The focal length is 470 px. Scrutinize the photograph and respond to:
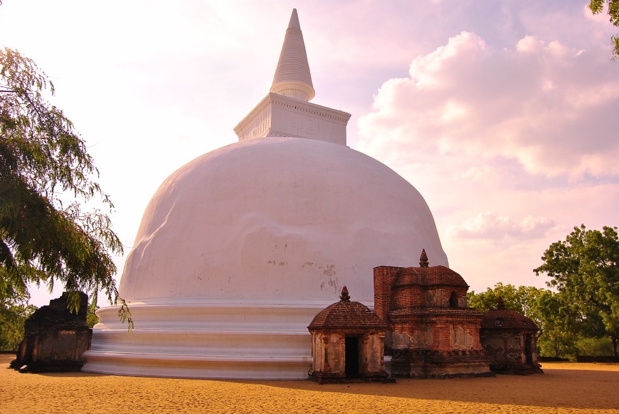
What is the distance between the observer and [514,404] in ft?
28.0

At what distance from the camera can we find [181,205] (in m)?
15.7

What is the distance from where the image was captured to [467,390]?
33.2 ft

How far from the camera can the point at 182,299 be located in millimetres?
14086

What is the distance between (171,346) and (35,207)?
24.8ft

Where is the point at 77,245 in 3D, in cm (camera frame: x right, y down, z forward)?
(-338, 56, 691)

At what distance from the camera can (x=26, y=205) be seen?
653 centimetres

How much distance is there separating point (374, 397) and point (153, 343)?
7064 millimetres

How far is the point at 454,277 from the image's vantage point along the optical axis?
13.4 metres

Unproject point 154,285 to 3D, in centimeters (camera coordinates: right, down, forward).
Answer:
(-487, 247, 1486)

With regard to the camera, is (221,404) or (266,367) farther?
(266,367)

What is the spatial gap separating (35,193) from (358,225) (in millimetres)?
10138

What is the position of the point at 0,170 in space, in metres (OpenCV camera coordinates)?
(-4.18, -0.50, 6.40)

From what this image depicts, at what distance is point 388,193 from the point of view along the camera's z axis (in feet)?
54.6

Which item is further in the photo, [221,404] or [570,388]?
[570,388]

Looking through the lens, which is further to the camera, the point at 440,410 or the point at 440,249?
the point at 440,249

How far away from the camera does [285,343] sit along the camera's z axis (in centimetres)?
1269

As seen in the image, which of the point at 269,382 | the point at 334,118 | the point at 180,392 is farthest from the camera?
the point at 334,118

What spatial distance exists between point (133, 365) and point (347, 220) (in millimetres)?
7569

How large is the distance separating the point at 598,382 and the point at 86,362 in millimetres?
14514

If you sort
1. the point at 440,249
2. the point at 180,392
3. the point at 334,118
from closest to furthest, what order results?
the point at 180,392 → the point at 440,249 → the point at 334,118

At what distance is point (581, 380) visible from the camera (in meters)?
13.1

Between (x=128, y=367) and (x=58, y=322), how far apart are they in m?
3.25
